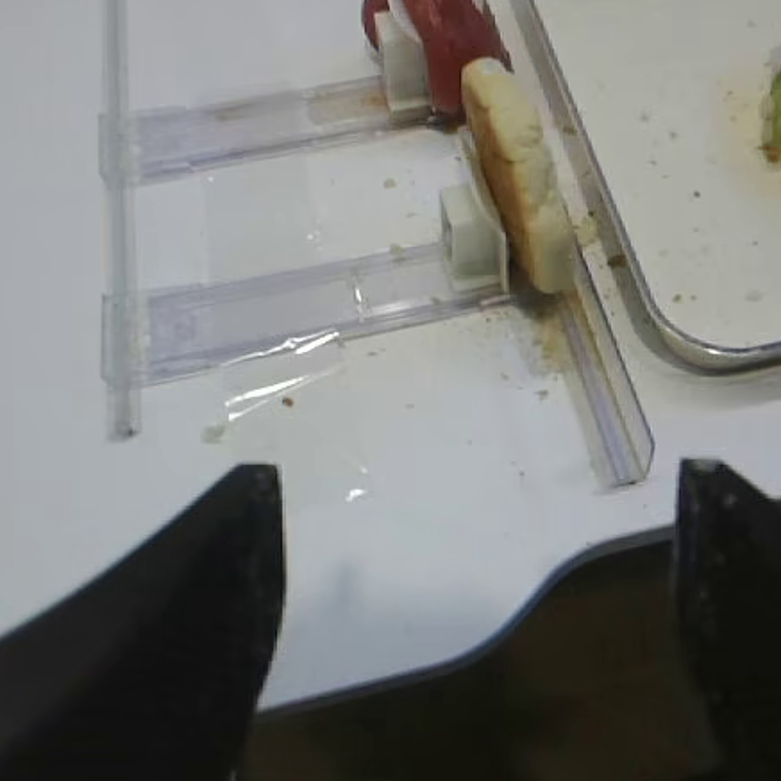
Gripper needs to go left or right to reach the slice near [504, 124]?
right
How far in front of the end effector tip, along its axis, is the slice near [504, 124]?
roughly 17.4cm
